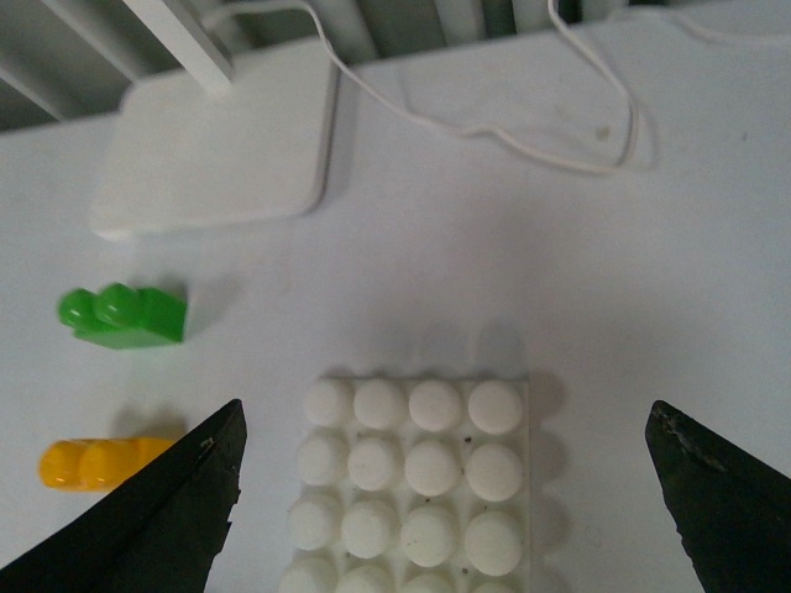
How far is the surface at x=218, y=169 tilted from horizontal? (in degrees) 0
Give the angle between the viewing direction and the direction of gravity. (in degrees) 29
